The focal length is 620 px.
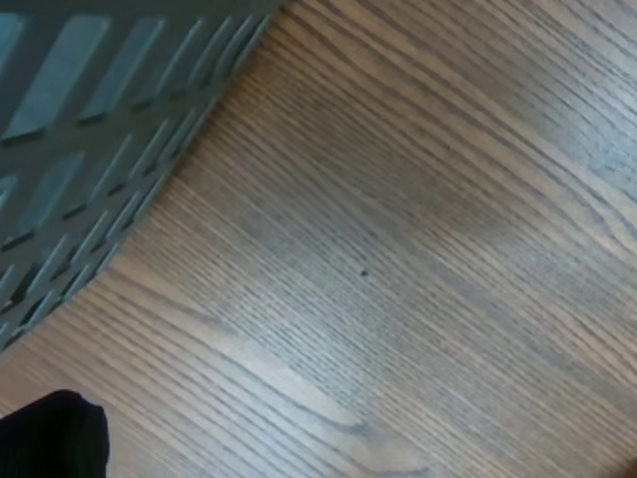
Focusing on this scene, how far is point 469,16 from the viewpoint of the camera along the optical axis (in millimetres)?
241

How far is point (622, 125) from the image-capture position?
0.237m

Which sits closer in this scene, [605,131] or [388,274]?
[605,131]

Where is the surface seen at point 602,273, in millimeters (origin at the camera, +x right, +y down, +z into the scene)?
(124, 15, 257)

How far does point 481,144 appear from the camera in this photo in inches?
10.03

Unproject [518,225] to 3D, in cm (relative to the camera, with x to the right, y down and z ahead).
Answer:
(8.8, -0.6, 26.0)

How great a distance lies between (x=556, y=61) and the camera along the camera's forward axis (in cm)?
23.7

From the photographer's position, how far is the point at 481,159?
10.10 inches

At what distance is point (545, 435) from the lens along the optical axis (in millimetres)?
285

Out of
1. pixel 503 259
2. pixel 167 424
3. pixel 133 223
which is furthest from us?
pixel 167 424

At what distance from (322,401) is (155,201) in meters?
0.127

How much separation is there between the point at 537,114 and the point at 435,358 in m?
0.122

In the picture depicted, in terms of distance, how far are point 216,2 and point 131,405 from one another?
0.785 feet

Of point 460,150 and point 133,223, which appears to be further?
point 133,223

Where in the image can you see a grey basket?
(12, 95)

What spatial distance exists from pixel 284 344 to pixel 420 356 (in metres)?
0.067

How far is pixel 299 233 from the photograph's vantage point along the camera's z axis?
289 millimetres

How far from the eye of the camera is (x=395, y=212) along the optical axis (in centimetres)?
27.3
